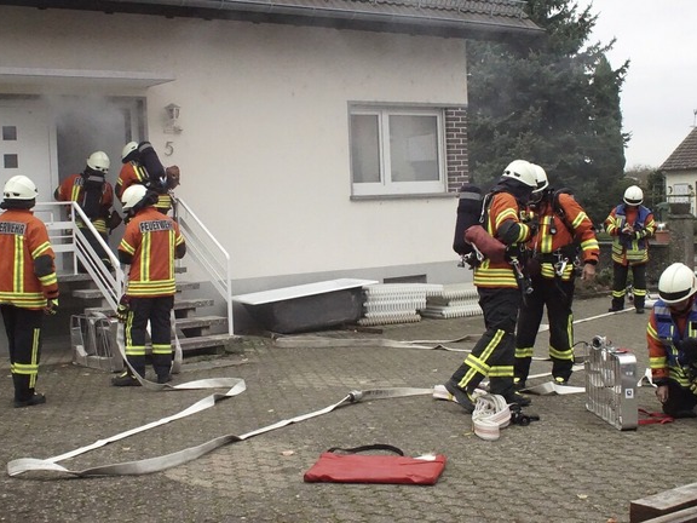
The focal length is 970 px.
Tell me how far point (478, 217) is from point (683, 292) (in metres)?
1.63

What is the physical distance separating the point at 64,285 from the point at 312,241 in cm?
345

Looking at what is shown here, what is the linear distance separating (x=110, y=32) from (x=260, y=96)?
2.05m

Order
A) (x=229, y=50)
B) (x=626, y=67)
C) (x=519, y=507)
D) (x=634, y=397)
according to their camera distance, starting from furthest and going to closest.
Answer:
(x=626, y=67) → (x=229, y=50) → (x=634, y=397) → (x=519, y=507)

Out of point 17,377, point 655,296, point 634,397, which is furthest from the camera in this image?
point 655,296

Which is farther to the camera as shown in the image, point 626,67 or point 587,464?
point 626,67

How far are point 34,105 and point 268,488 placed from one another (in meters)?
7.05

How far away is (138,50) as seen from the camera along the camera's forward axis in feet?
37.2

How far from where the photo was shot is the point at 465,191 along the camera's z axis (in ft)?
24.2

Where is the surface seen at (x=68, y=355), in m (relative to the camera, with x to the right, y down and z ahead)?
(-3.10, 1.04, 10.74)

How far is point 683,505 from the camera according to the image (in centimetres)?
435

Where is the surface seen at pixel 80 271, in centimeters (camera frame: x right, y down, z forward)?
(-303, 12, 1098)

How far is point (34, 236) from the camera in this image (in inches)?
318

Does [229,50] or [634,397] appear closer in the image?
[634,397]

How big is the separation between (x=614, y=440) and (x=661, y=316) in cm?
94

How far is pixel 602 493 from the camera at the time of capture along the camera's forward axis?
5.15 metres

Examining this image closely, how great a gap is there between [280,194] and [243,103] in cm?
124

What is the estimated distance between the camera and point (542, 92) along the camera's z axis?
24017 mm

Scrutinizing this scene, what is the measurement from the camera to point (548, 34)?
23.9 metres

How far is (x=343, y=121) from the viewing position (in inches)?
511

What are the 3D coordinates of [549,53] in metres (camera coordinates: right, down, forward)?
(4.94, -5.08, 23.72)

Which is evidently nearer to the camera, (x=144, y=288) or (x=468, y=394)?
(x=468, y=394)

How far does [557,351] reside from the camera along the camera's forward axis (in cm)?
807
